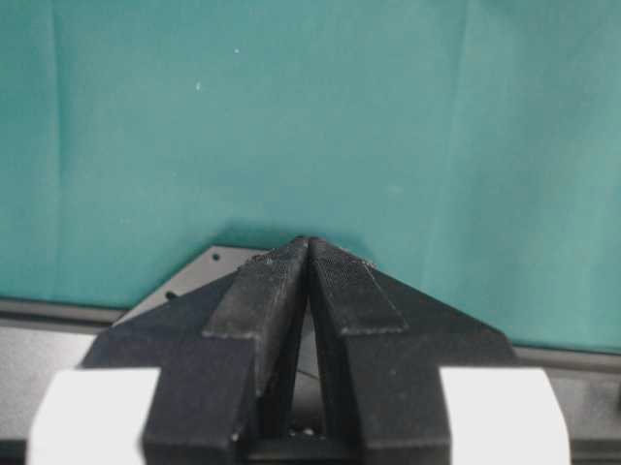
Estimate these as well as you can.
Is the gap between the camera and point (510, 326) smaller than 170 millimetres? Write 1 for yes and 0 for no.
0
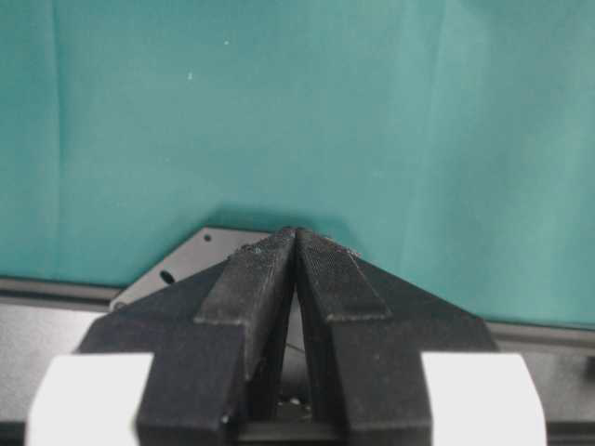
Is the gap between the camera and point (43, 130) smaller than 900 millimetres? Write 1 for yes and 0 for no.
1
